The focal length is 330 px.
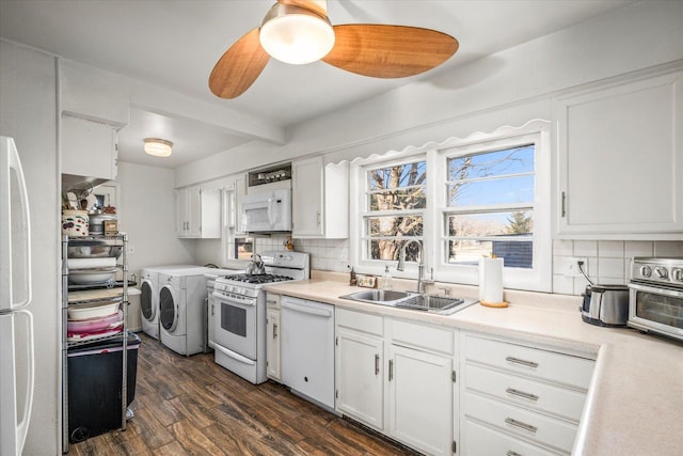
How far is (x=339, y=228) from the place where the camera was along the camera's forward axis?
10.6 ft

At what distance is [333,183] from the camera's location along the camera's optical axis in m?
3.25

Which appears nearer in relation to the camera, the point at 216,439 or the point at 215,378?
the point at 216,439

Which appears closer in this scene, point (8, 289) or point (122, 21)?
point (8, 289)

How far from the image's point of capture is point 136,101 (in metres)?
2.46

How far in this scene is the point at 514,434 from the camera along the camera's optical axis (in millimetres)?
1654

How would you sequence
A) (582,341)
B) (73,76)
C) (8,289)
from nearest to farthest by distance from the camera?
(8,289), (582,341), (73,76)

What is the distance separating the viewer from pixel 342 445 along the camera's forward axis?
2.14 m

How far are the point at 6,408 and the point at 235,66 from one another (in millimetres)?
1565

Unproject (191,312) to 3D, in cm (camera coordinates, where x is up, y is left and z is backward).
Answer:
(-97, 173, -386)

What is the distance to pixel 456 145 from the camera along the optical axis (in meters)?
2.46

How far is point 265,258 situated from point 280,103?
5.90 feet

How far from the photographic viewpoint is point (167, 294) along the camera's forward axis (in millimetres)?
4055

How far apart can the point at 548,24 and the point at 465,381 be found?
2025 mm

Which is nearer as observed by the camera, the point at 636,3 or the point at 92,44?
the point at 636,3

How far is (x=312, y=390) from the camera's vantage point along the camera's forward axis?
103 inches

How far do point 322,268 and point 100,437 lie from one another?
2.14 meters

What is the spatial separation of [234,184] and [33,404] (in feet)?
10.1

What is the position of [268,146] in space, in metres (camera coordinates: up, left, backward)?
(0.94, 0.84, -3.85)

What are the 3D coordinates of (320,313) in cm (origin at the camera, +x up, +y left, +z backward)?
(-65, 16, -254)

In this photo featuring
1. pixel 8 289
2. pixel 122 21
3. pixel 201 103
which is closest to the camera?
pixel 8 289

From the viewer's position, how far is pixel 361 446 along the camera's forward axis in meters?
2.13

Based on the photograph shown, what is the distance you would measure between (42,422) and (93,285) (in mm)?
829
